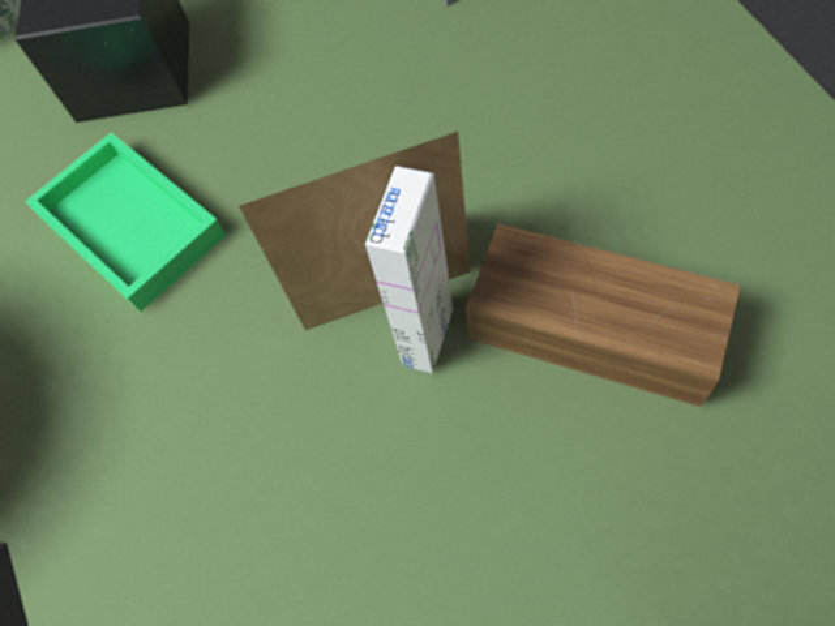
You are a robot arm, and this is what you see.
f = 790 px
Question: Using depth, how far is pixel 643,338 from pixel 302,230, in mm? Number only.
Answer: 122

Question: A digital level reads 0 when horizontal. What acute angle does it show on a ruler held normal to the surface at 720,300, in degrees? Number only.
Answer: 90

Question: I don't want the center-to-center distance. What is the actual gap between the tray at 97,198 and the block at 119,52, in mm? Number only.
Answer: 21

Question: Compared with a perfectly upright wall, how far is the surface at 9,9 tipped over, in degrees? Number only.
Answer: 0

